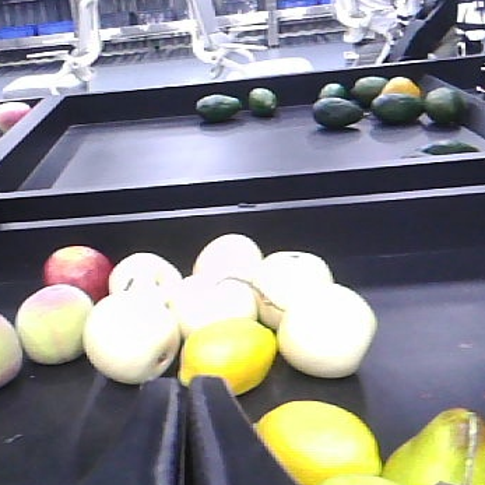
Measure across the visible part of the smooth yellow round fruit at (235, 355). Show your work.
Actual size ≈ 7.7 cm
Opposite edges: (183, 345), (271, 362)
Size in the image = √((271 − 183)² + (362 − 345)²) = 90 px
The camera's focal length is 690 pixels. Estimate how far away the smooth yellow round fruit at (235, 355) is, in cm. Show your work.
Distance from the camera = focal length × actual size / size in the image = 690 × 7.7 / 90 = 59.0 cm
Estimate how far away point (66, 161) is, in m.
1.345
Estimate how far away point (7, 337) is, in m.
0.642
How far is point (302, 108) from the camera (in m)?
1.561
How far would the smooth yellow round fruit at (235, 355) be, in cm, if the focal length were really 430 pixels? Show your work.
Distance from the camera = focal length × actual size / size in the image = 430 × 7.7 / 90 = 36.8 cm
